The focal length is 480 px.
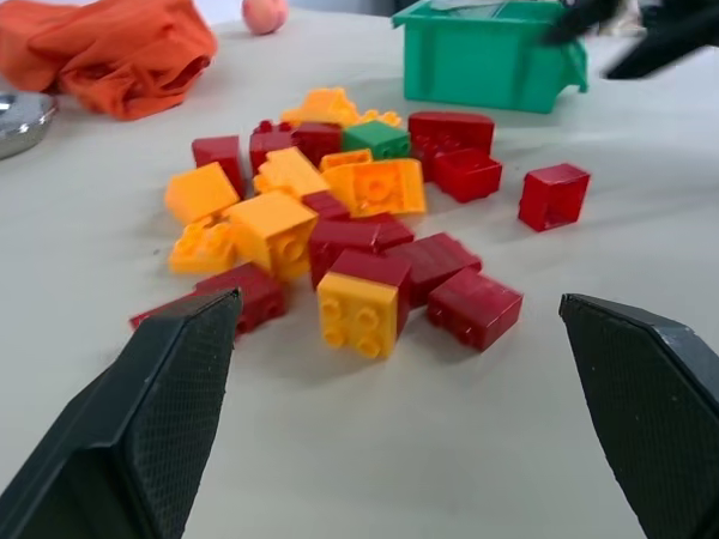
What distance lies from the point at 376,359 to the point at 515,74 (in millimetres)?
332

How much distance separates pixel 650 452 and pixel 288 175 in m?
0.231

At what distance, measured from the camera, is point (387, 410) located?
0.182m

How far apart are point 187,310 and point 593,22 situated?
1.134ft

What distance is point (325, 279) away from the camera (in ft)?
0.634

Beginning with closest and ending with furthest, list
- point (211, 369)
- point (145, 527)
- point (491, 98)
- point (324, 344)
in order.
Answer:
1. point (145, 527)
2. point (211, 369)
3. point (324, 344)
4. point (491, 98)

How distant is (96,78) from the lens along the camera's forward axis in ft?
1.458

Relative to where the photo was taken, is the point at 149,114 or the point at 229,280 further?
the point at 149,114

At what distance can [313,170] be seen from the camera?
27.6 cm

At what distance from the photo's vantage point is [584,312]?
92mm

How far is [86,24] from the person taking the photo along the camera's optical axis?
1.418 feet

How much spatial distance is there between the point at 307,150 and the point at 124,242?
130 mm

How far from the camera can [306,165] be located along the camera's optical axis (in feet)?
0.915

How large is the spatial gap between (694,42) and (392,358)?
252 millimetres

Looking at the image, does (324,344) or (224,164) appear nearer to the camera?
(324,344)

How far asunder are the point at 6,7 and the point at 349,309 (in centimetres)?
53.6

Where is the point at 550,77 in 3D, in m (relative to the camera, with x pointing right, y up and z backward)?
(0.167, 0.168, -0.409)

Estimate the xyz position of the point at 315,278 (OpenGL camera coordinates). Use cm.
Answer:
(-2.1, -0.4, -22.9)

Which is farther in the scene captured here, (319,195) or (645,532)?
(319,195)

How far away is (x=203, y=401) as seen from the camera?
0.257ft

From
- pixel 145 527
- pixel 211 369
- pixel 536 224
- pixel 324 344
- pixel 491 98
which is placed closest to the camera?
pixel 145 527

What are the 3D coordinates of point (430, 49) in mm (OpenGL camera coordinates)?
(65, 202, -433)

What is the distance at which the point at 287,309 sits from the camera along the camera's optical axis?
8.91 inches
